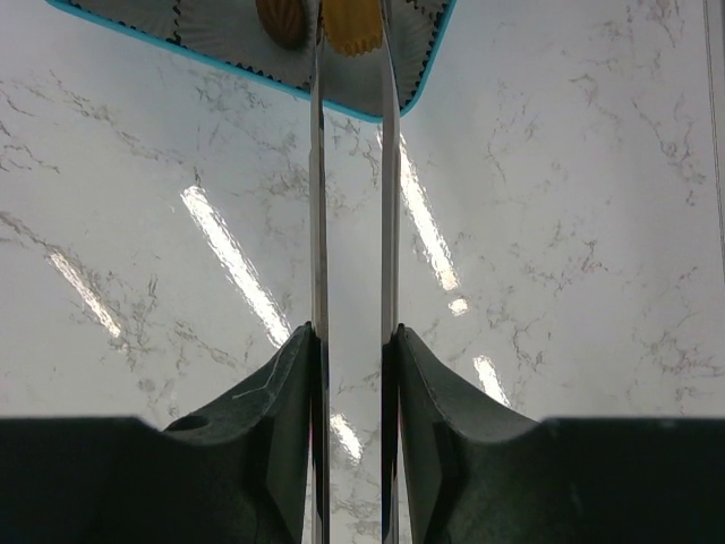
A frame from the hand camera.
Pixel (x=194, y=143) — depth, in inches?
~10.5 in
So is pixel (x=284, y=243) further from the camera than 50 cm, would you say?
nope
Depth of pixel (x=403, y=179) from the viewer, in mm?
~283 mm
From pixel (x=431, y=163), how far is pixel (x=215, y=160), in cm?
~13.4 cm
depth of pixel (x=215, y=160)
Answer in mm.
~273 mm
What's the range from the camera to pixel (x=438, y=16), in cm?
~21.6 cm
